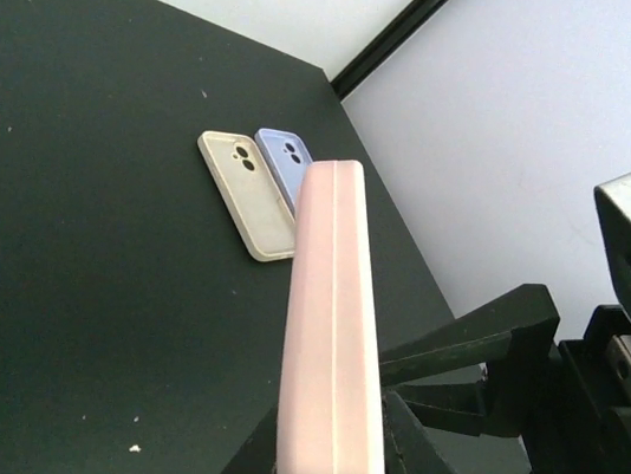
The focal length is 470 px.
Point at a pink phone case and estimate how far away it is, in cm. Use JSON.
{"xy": [330, 441], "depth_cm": 5.6}
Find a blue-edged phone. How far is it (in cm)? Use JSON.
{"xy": [285, 154], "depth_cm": 57.5}
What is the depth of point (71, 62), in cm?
40.8
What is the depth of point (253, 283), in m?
0.43
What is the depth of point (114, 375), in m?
0.30
